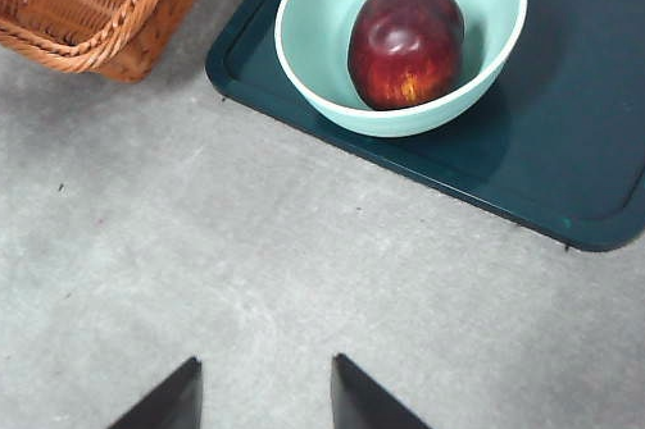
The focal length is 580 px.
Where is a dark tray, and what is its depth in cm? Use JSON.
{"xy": [557, 151], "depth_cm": 29.4}
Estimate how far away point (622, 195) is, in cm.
27.7
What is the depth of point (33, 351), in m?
0.34
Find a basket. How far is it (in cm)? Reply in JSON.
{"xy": [78, 7], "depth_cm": 42.4}
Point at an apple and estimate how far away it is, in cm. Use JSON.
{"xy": [409, 27], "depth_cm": 27.6}
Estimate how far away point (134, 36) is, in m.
0.35
